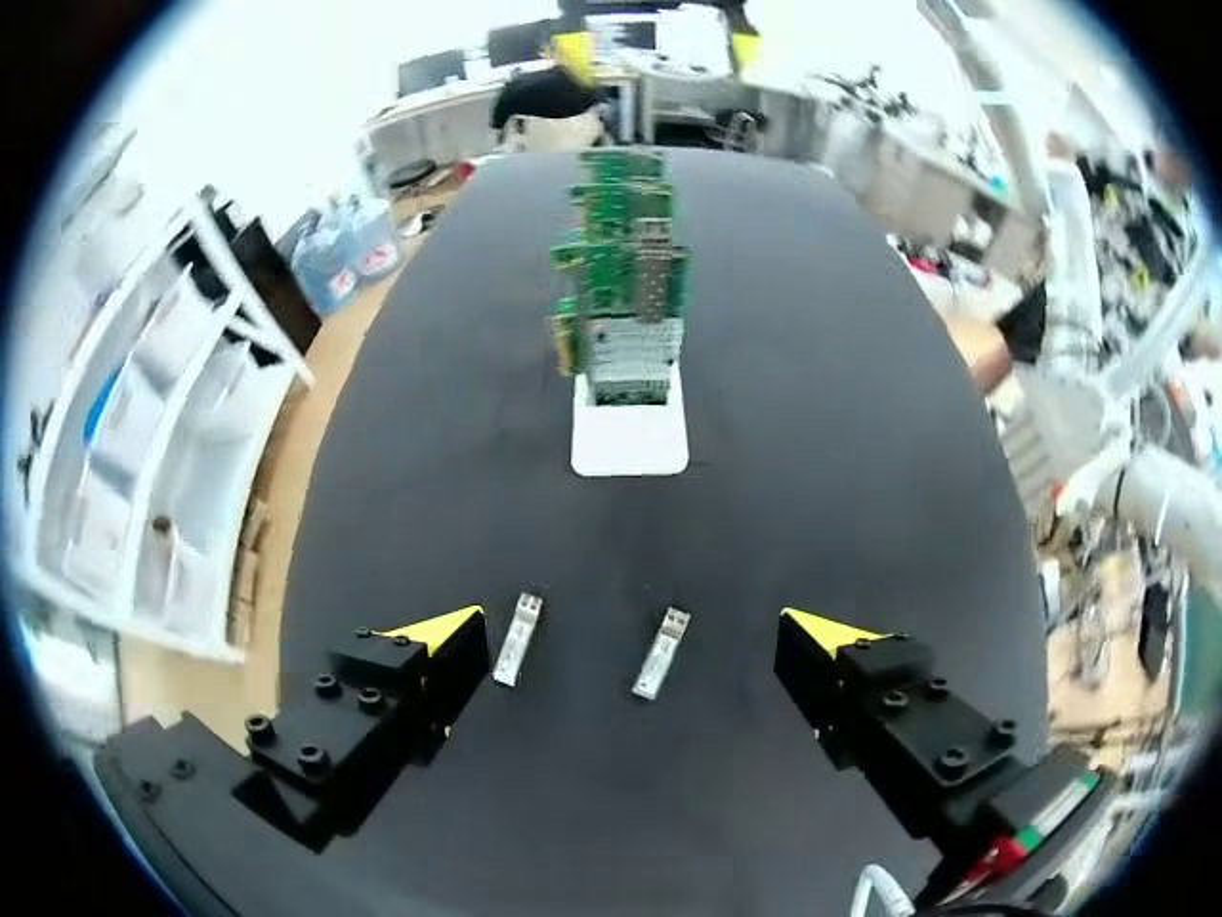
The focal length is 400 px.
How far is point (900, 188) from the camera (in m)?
1.232
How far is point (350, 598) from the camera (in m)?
0.232
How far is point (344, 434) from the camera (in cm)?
29.4
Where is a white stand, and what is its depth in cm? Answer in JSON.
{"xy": [634, 440], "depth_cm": 28.7}
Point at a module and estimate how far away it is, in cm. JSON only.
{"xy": [617, 319], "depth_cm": 19.9}
